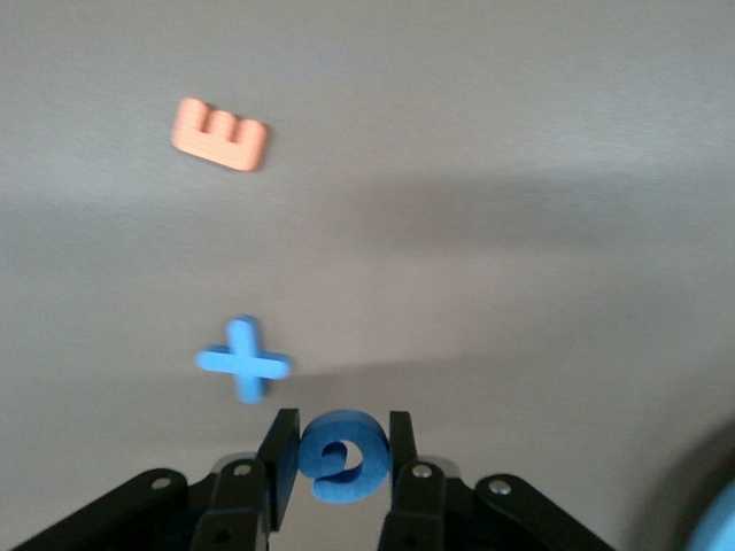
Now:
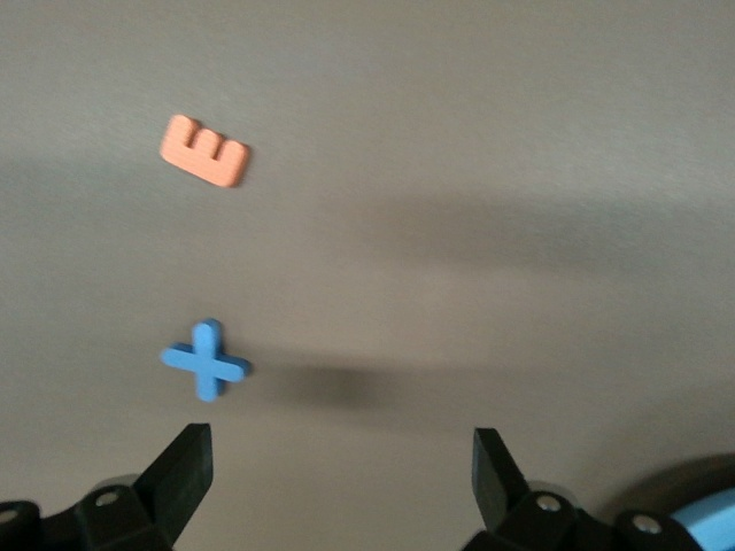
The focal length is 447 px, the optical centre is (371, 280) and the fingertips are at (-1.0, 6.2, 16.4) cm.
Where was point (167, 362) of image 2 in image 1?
[204, 366]
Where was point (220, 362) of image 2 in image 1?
[261, 360]
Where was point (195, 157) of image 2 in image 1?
[211, 142]
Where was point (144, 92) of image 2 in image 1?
[148, 81]
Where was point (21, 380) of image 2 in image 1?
[55, 407]
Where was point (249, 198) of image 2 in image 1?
[272, 180]
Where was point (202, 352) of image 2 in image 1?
[241, 352]
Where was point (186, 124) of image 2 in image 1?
[197, 107]
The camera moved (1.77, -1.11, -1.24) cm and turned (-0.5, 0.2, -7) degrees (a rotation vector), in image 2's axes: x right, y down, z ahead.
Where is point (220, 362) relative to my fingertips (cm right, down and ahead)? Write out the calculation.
Match in image 1: (261, 360)
Lens distortion: small
Without the rotation = (261, 360) rotated by (0.5, -0.2, 7) degrees = (251, 342)
Parallax in x = 251 - 220 = 31 px
Pixels from centre = 251 - 371 = -120 px
Depth = (focal length * move right - pixels from centre * move ahead) / parallax = (447 * 1.77 - (-120) * (-1.24)) / 31 = (791.19 - 148.8) / 31 = 642.39 / 31 = 20.7 cm
Right of the camera = (x - centre x) * depth / focal length = (220 - 371) * 20.7 / 447 = -7.0 cm
Down from the camera = (y - centre y) * depth / focal length = (362 - 280) * 20.7 / 447 = 3.8 cm
From the fingertips = (right, down, depth) - fingertips = (-7.0, 3.8, 20.7) - (-1.0, 6.2, 16.4) = (-6.0, -2.4, 4.3) cm
Between the fingers? no
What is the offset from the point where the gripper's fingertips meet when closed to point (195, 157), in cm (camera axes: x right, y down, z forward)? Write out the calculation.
Match in image 1: (211, 142)
Lens distortion: small
Without the rotation = (211, 142) rotated by (0.5, -0.2, 7) degrees = (227, 119)
Parallax in y = 119 - 157 = -38 px
Pixels from centre = 119 - 280 = -161 px
Depth = (focal length * move down - pixels from centre * move ahead) / parallax = (447 * (-1.11) - (-161) * (-1.24)) / (-38) = (-496.17 - 199.64) / (-38) = -695.81 / (-38) = 18.3 cm
Right of the camera = (x - centre x) * depth / focal length = (195 - 371) * 18.3 / 447 = -7.2 cm
Down from the camera = (y - centre y) * depth / focal length = (157 - 280) * 18.3 / 447 = -5.0 cm
From the fingertips = (right, down, depth) - fingertips = (-7.2, -5.0, 18.3) - (-1.0, 6.2, 16.4) = (-6.2, -11.2, 1.9) cm
Between the fingers? no
